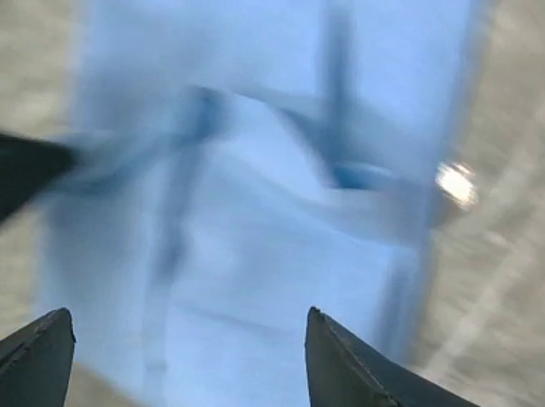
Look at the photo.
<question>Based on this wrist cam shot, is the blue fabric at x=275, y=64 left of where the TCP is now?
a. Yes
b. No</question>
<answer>b</answer>
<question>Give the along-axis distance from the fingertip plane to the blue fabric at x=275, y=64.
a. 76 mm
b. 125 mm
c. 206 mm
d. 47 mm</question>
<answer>c</answer>
